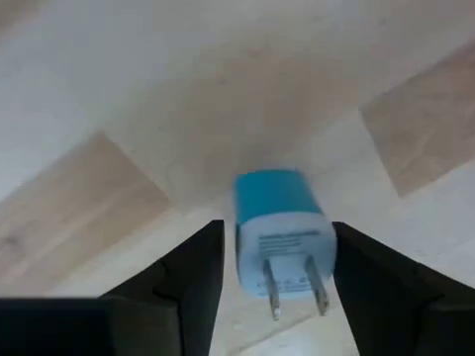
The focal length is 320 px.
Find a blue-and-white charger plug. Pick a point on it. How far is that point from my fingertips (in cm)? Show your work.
Where the fingertips would meet: pixel (279, 235), depth ≈ 10.9 cm
Blue-and-white charger plug: pixel (285, 232), depth ≈ 8.7 cm
Ahead = object depth - fingertip depth = 8.7 - 10.9 = -2.2 cm
Right of the fingertips ≈ -0.1 cm
Down from the fingertips ≈ -0.4 cm
Total distance = √(ahead² + right² + down²) = √((-2.2)² + (-0.1)² + (-0.4)²) = 2.2 cm
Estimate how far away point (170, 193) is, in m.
0.12
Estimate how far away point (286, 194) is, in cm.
9.6
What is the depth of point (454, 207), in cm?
13.7
